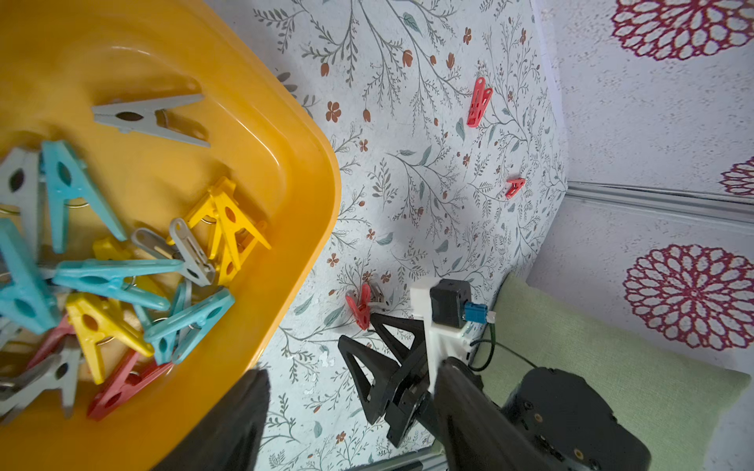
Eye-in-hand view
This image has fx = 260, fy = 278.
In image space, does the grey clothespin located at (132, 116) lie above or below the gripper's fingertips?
above
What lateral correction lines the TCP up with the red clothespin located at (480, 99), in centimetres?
right: 16.6 cm
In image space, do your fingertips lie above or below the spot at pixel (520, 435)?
above
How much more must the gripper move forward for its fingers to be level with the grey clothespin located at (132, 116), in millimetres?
99 mm
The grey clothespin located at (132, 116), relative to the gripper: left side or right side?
left
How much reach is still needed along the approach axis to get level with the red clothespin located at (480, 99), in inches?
13.1 in
